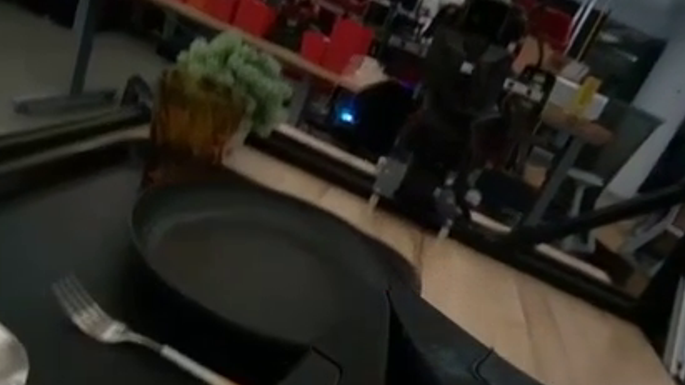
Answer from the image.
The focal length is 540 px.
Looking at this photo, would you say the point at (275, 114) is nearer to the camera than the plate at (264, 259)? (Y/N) N.
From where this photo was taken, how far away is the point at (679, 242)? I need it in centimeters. 71.7 cm.
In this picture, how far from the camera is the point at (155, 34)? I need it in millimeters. 4657 mm.
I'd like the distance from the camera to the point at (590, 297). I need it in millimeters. 762 mm.
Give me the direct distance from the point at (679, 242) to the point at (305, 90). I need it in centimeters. 241.4 cm.
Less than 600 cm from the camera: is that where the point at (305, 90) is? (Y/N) Y.
